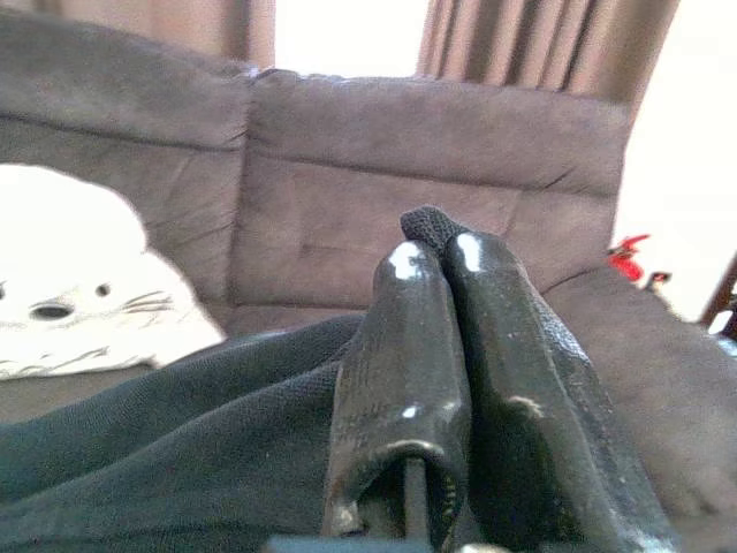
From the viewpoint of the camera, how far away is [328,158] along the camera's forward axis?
97.8cm

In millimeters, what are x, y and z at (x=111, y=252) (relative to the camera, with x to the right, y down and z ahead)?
(-374, -25, 671)

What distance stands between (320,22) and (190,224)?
0.632 metres

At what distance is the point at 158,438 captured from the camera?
114 millimetres

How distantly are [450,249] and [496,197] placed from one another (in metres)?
0.985

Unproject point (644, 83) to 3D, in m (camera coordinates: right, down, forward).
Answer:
(0.674, -0.457, 1.132)

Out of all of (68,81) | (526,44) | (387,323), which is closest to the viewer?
(387,323)

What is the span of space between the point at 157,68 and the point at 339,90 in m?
0.371

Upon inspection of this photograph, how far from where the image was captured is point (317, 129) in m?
0.973

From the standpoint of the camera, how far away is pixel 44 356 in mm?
649

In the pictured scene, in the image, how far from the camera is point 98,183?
91.0 centimetres

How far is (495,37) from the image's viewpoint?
1091 mm

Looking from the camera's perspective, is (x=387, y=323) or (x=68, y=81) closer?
(x=387, y=323)

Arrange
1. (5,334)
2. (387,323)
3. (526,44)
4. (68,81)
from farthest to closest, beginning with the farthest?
(526,44), (68,81), (5,334), (387,323)

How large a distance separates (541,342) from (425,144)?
38.10 inches

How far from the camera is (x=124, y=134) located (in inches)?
36.50

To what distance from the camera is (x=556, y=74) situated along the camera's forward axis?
1123 millimetres

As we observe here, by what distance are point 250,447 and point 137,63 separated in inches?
41.23

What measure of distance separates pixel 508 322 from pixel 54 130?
3.616 feet

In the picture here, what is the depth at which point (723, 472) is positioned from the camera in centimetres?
65.2

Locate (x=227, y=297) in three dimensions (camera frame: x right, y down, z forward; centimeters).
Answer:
(-30.4, 5.9, 99.8)

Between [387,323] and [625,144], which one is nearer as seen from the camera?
[387,323]
